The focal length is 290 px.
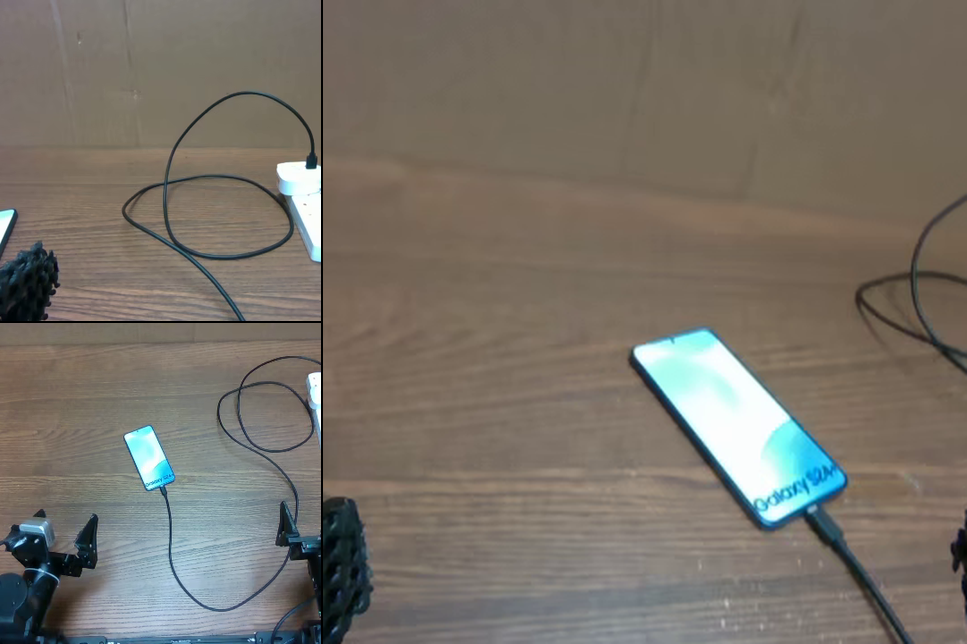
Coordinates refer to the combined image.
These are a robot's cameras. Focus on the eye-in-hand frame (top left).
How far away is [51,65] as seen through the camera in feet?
2.078

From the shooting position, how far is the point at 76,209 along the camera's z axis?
0.463 metres

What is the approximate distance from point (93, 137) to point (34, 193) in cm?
20.6

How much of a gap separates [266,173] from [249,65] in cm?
21.8

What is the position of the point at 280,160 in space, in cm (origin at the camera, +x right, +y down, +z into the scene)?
(23.9, 0.1, 54.9)

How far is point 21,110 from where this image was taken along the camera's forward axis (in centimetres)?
69.0

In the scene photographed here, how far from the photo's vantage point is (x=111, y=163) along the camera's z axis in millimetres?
601

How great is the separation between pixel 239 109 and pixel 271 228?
0.298 metres

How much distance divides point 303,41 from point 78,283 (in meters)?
0.542

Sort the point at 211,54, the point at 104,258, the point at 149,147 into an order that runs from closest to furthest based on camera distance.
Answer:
1. the point at 104,258
2. the point at 211,54
3. the point at 149,147

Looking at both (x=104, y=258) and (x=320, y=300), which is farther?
(x=104, y=258)

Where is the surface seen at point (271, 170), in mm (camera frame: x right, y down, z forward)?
(208, 19, 518)

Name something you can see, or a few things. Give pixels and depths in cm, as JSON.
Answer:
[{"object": "cardboard wall", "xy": [187, 62], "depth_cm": 57.6}]

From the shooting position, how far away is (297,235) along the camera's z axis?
13.95 inches

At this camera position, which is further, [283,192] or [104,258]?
[283,192]

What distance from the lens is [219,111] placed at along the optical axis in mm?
604

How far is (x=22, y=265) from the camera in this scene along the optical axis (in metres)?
0.085

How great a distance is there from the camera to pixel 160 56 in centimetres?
58.2
